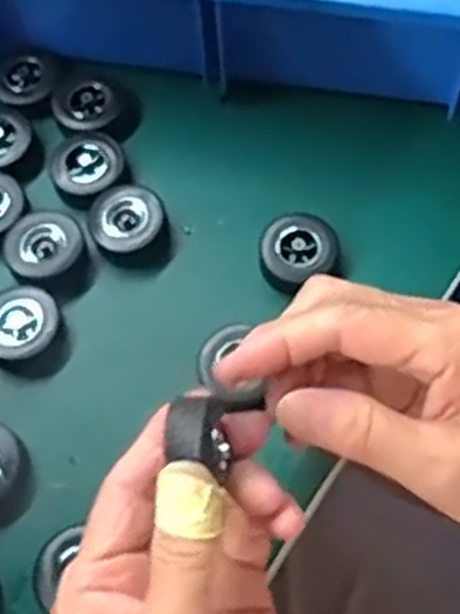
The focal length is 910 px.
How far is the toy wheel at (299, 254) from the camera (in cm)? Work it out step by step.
Endpoints: (290, 213), (290, 295)
Actual size ≈ 3.9 cm
Size in pixels = 295 − 213 = 82 px
Distance from the camera = focal length × actual size / size in pixels = 910 × 3.9 / 82 = 43.3 cm
